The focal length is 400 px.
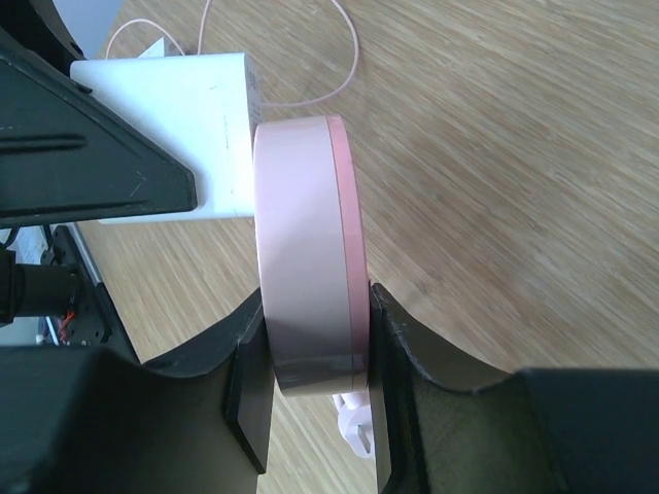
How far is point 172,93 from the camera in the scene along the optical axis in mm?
126

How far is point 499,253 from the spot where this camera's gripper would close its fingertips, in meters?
0.138

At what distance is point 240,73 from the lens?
0.126m

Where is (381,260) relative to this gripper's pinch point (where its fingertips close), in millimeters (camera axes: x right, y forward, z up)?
(38, 133, 8)

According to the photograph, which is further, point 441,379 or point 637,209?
point 637,209

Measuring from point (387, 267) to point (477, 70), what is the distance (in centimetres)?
14.2

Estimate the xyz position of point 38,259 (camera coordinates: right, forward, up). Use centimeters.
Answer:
(-42.1, 57.5, -1.9)

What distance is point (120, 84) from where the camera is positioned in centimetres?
12.5

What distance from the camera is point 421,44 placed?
284 mm

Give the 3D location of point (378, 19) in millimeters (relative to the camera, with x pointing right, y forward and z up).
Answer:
(36, 307, 175)

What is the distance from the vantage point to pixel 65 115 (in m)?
0.118

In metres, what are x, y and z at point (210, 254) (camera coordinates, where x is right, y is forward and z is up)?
(-0.114, 0.381, -0.008)

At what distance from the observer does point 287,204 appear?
0.345 feet

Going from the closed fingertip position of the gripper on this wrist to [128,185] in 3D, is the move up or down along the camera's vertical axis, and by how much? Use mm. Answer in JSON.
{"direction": "up", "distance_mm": 37}

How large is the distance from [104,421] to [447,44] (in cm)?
30.0

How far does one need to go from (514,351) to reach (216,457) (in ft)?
0.674

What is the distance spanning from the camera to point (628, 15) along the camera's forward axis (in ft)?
0.714

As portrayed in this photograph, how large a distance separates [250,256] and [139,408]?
31.5 centimetres

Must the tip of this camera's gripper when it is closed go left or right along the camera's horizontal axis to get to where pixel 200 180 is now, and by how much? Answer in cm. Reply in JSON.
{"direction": "left", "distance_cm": 4.0}

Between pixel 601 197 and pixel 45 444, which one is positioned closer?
pixel 45 444

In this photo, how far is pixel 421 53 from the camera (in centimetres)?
28.4

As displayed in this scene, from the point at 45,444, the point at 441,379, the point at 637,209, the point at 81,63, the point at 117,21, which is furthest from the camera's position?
the point at 117,21

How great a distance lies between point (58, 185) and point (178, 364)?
0.086 meters

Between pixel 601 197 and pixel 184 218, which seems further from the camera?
pixel 601 197

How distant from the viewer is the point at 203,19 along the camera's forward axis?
431 mm

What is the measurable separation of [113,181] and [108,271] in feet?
1.347

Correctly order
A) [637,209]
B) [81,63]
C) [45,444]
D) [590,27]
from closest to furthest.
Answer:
[45,444], [81,63], [637,209], [590,27]
